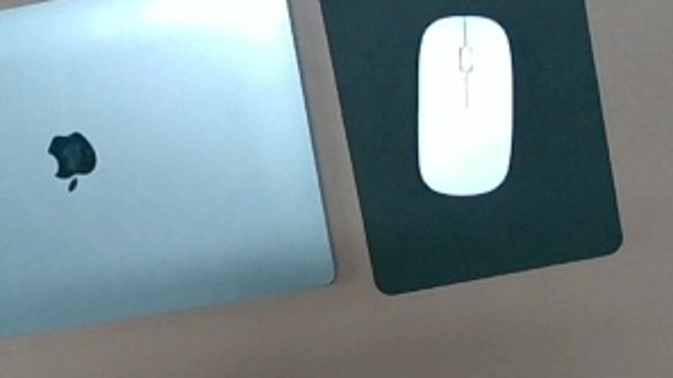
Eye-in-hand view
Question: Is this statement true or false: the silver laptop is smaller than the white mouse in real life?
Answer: False

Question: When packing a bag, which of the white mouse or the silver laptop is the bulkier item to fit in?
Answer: The silver laptop

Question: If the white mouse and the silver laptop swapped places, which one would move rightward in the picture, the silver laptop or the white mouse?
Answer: The silver laptop

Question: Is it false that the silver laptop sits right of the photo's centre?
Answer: Yes

